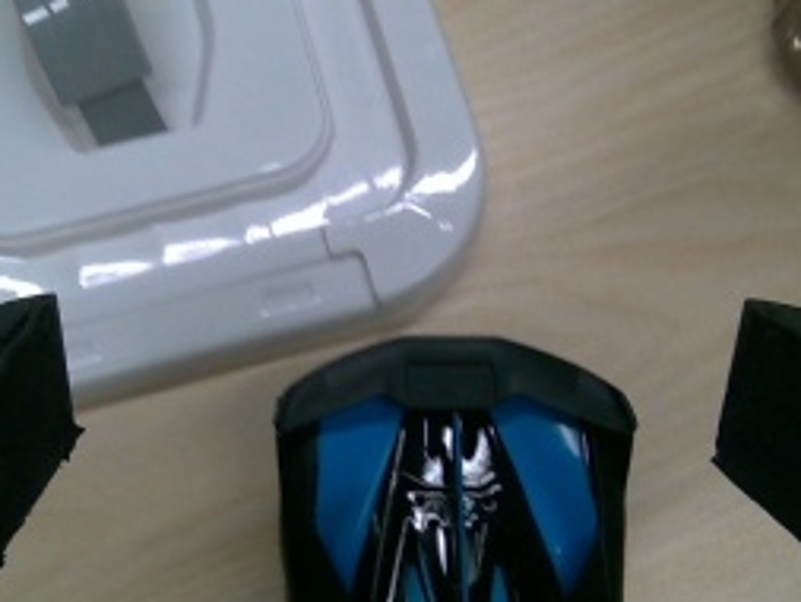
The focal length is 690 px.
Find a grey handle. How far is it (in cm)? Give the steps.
Position in the image: (74, 26)
Opposite edges: (26, 37), (120, 1)
Size in the image = √((120 - 26)² + (37 - 1)²) = 101 px
Real size ≈ 2.4 cm
Depth = focal length · real size / size in the image = 690 · 2.4 / 101 = 16.4 cm
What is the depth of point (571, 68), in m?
0.194
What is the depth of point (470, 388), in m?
0.129
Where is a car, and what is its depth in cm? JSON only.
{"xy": [454, 521], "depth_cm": 12.1}
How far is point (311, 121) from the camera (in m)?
0.180
